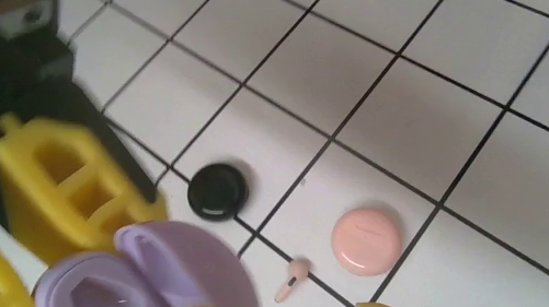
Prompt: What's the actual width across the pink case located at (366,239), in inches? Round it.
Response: Maybe 2 inches.

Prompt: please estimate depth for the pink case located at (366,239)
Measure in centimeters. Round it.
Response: Approximately 30 centimeters.

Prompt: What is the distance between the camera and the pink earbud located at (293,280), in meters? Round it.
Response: Depth: 0.31 meters.

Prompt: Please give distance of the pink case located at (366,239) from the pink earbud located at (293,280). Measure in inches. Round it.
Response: Around 2 inches, point to point.

